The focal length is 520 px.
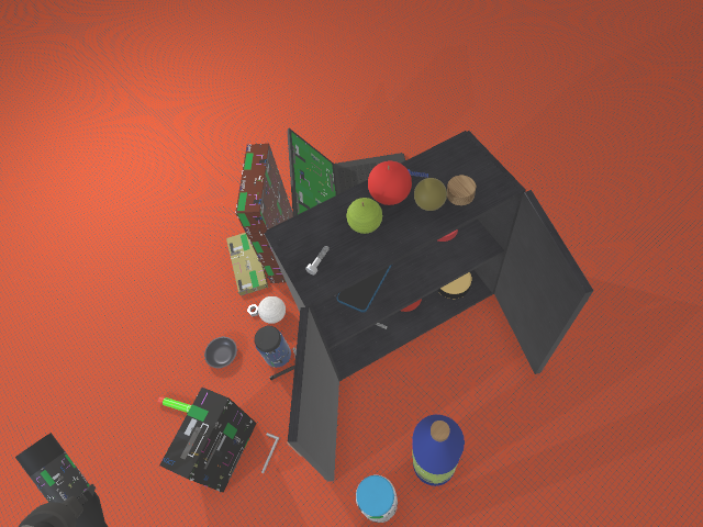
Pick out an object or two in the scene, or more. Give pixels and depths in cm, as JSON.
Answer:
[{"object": "ball", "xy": [430, 193], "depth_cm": 88.0}, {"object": "box", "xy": [210, 440], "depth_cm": 97.8}, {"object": "cylinder", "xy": [460, 190], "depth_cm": 90.8}]

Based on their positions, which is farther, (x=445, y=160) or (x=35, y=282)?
(x=35, y=282)

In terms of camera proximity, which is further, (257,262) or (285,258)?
(257,262)

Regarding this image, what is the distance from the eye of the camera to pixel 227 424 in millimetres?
1031

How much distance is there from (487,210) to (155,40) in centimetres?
157.2

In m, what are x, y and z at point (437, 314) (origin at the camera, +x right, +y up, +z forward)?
(0.206, -0.122, 1.252)

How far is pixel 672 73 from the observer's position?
157.7cm

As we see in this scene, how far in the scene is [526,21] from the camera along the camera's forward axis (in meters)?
1.763

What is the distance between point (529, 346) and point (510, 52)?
1.037 meters

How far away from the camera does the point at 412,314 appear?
4.131 ft

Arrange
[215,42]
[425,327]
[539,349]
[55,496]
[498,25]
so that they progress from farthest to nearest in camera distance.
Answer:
[215,42] > [498,25] > [425,327] > [539,349] > [55,496]

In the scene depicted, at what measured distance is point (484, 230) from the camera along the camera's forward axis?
3.692 feet

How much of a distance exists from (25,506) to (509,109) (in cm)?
160.3

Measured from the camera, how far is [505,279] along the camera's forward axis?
115.8 cm

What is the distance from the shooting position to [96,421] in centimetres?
121.9

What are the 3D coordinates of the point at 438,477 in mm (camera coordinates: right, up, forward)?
(161, -394, 966)

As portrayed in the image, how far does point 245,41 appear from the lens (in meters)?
1.867

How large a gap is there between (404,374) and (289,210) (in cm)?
51.2
